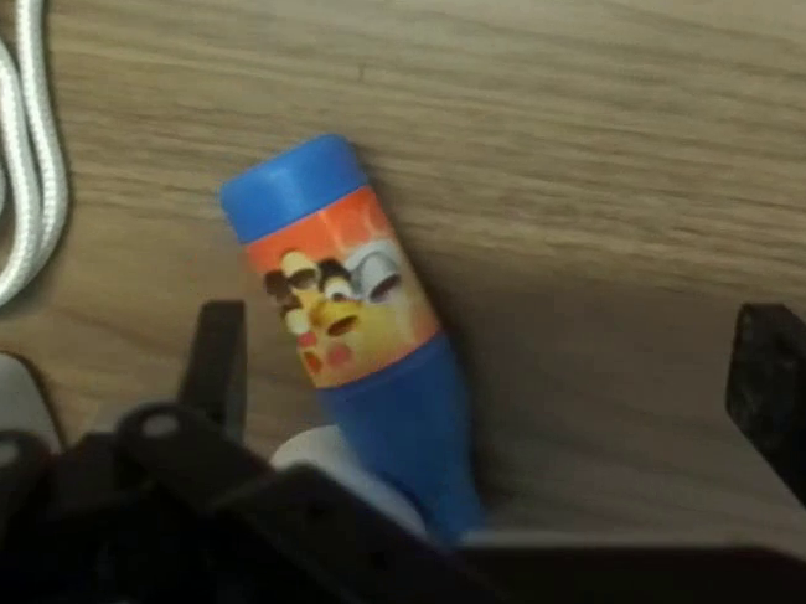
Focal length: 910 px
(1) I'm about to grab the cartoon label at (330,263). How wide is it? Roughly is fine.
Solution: Roughly 3 cm.
